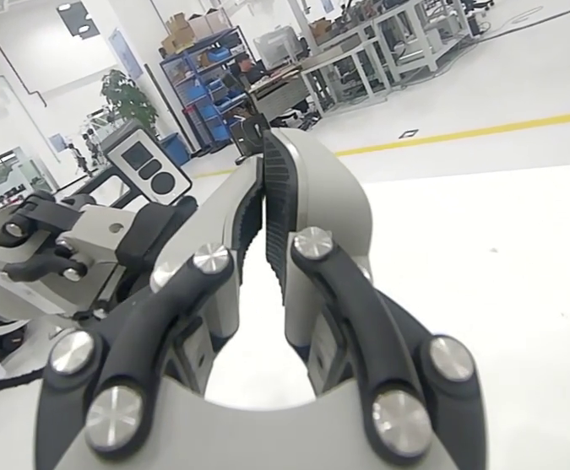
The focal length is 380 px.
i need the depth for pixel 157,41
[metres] 4.197 metres
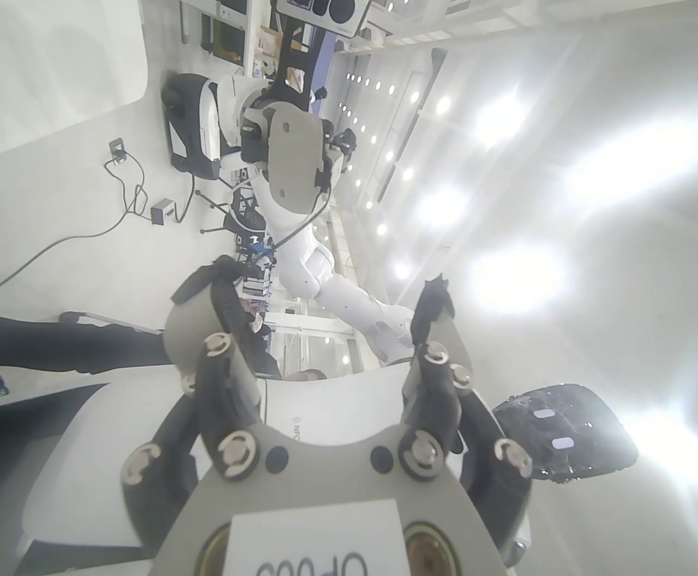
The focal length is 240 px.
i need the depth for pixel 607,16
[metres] 3.304 metres
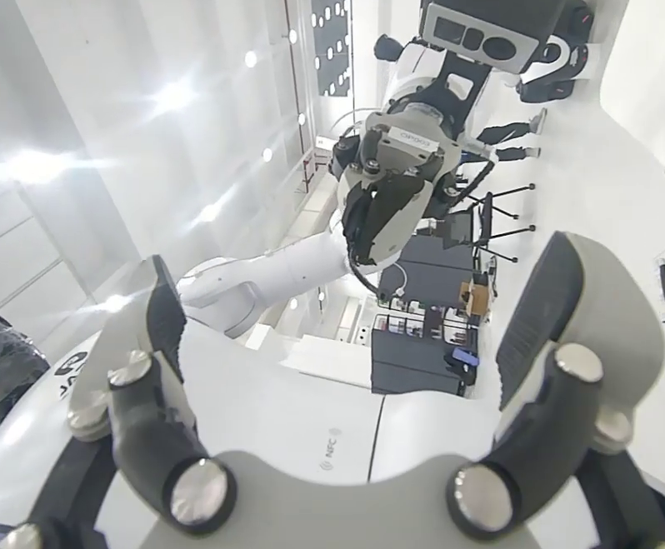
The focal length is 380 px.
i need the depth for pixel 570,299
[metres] 0.092 metres
